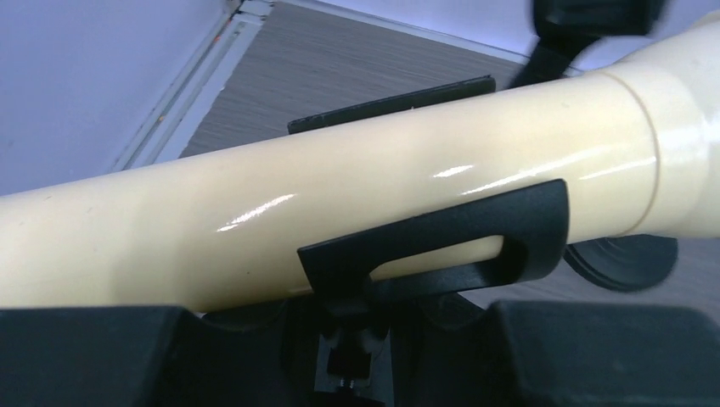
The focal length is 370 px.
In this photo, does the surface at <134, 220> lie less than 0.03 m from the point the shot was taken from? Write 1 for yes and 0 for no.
0
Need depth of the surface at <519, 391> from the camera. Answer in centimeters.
Around 2.9 cm
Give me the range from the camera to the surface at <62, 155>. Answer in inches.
Around 12.2 in
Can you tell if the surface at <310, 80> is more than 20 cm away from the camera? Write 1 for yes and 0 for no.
1
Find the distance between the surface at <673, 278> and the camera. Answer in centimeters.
Around 33.1 cm
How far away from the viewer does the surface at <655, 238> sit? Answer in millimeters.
Around 328 mm
